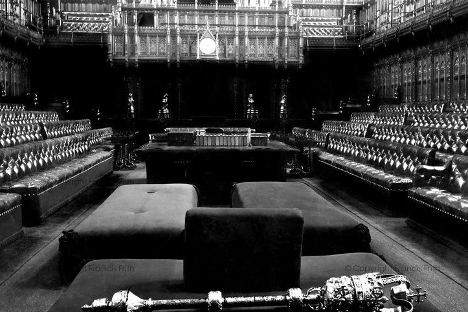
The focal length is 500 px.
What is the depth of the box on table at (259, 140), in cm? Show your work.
Edge pixels: (250, 139), (269, 139)
Physical size ≈ 28.1 cm
Size in pixels = 269 - 250 = 19 px
Depth = focal length · physical size / size in pixels = 500 · 28.1 / 19 = 739.5 cm
